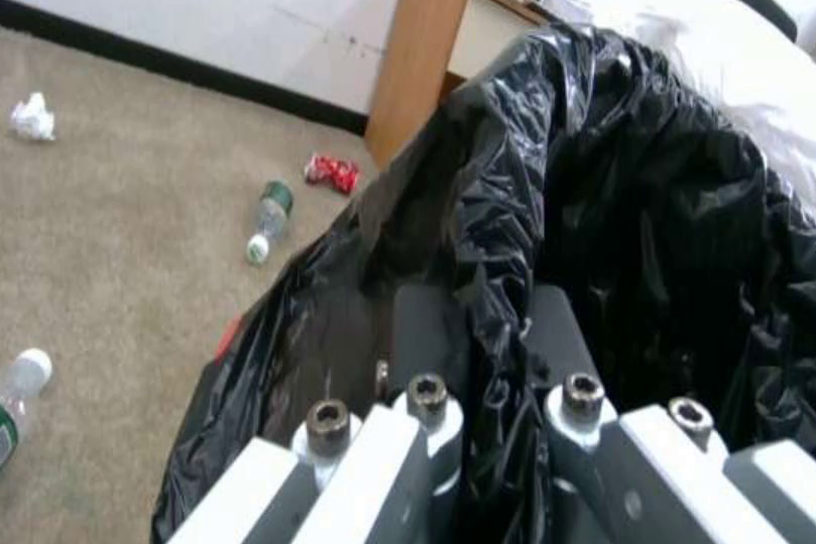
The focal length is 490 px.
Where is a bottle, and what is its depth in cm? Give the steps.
Pixel: (277, 198)
Opposite edges: (256, 263), (282, 183)
Size in the image = √((282 − 256)² + (263 − 183)²) = 84 px
Physical size ≈ 14.6 cm
Distance = focal length × physical size ÷ size in the image = 490 × 14.6 ÷ 84 = 85.2 cm
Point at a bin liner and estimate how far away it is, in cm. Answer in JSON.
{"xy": [574, 170], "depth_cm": 17.2}
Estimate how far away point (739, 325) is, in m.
0.207
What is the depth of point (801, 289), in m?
0.196
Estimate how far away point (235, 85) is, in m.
1.293
